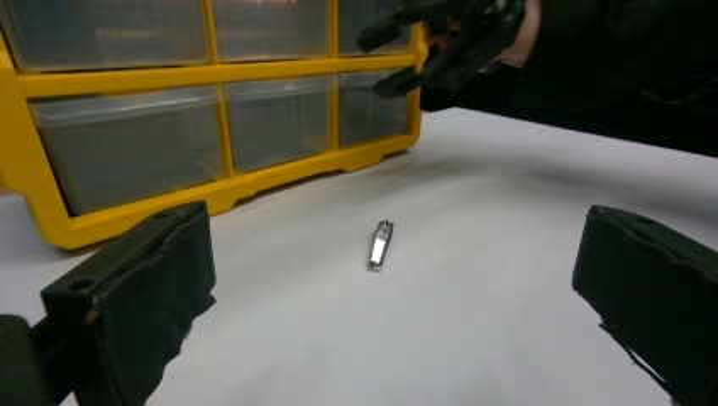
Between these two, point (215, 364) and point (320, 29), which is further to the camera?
point (320, 29)

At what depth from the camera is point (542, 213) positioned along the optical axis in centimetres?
33.4

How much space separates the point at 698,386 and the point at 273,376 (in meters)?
0.158

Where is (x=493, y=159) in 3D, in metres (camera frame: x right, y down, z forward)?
(0.171, -0.056, 0.466)

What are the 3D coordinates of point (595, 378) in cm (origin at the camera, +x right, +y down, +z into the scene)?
(11.6, 8.6, 17.9)

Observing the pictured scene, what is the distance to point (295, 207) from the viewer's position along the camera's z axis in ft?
1.109

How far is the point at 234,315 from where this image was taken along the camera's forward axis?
21.1 centimetres

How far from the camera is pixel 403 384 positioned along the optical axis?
0.173 meters

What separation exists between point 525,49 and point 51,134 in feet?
1.209

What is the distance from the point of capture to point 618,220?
0.258ft

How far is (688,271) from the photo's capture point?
6.4 cm

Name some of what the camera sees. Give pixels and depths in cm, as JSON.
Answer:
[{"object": "flat silver nail clipper", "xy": [381, 246], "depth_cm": 26.8}]

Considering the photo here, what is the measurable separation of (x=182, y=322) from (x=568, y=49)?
14.27 inches

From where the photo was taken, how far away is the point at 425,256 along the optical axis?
271 millimetres

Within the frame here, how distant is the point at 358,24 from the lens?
1.225 feet

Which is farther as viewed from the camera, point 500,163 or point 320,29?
point 500,163

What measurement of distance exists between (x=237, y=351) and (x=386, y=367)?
0.076 m

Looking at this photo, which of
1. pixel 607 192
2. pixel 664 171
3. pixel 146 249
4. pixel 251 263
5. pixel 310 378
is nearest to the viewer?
pixel 146 249
